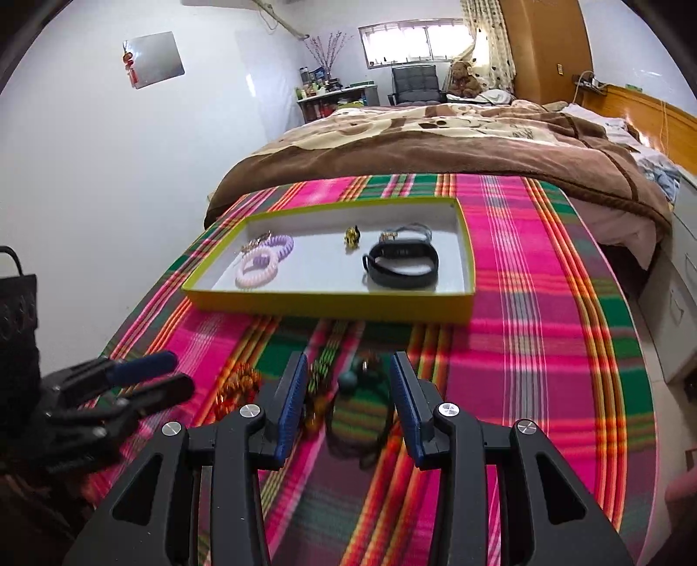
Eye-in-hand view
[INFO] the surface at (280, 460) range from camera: 6.5 centimetres
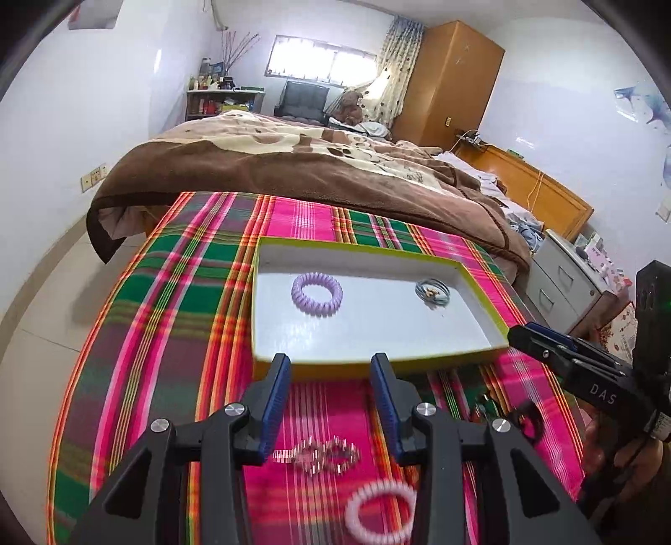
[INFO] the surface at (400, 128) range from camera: 224.8 centimetres
